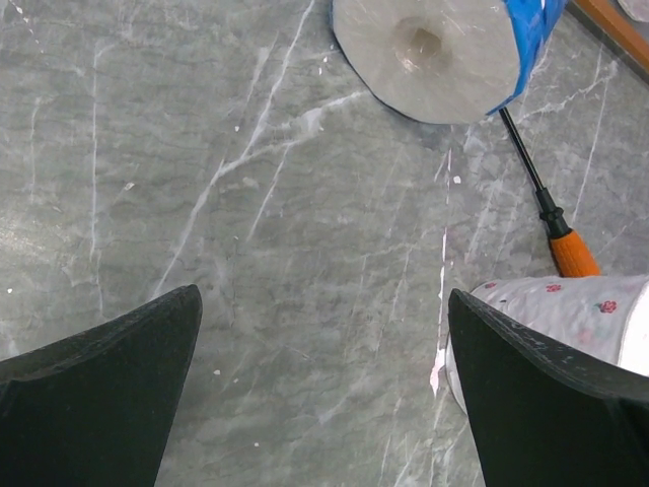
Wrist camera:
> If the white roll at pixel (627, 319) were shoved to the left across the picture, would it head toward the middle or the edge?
The middle
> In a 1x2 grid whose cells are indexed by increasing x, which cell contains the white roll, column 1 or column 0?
Column 1
